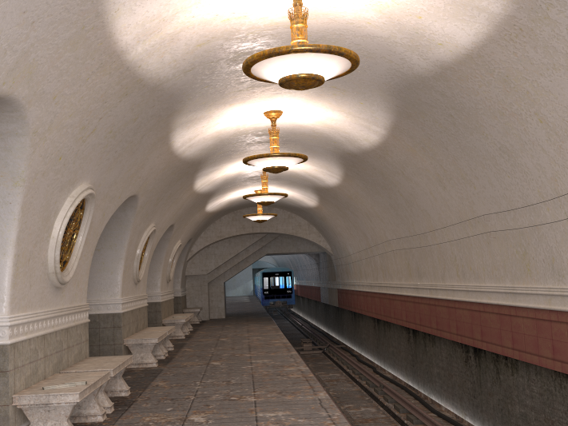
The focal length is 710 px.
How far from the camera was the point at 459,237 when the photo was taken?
1087 centimetres

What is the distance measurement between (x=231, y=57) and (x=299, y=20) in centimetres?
197

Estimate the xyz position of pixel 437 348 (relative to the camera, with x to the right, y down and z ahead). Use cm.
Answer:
(284, 252, 1319)

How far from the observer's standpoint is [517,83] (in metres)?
6.67

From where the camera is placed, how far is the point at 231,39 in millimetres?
7311

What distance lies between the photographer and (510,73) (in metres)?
6.61

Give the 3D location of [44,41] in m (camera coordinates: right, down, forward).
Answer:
(-1.69, -1.21, 4.97)

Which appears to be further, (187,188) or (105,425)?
(187,188)

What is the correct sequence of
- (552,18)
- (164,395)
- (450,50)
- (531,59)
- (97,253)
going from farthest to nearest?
(97,253) → (164,395) → (450,50) → (531,59) → (552,18)

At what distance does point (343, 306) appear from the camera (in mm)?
24718

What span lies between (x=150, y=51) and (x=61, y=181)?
1.67m

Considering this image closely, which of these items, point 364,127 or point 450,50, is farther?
point 364,127

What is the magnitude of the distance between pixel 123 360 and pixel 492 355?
5212mm

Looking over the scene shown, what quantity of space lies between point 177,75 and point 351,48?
6.32ft

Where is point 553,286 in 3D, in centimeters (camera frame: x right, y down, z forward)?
(298, 81, 790)

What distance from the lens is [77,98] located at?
20.5ft

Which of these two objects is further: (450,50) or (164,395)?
(164,395)

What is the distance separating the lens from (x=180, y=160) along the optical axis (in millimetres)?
11888

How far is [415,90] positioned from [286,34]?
6.02 feet

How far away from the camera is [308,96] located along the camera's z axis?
9.98 m

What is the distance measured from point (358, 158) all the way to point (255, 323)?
11631mm

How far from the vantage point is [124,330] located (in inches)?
493

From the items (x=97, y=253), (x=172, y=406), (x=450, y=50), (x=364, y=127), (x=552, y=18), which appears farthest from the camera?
(x=97, y=253)
